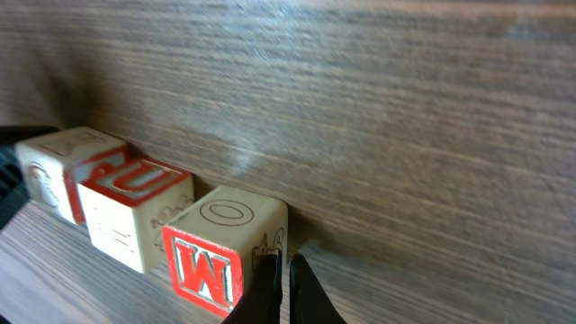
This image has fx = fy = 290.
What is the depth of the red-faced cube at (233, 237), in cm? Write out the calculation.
Real size ~ 4.5 cm
Opposite edges: (174, 289), (276, 200)
Apparent size = sqrt((276 - 174)**2 + (289 - 200)**2) = 135 px
Distance from the camera = focal length * real size / apparent size = 290 * 4.5 / 135 = 9.7 cm
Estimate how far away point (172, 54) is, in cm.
10.3
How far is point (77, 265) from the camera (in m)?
0.211
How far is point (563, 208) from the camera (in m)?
0.068
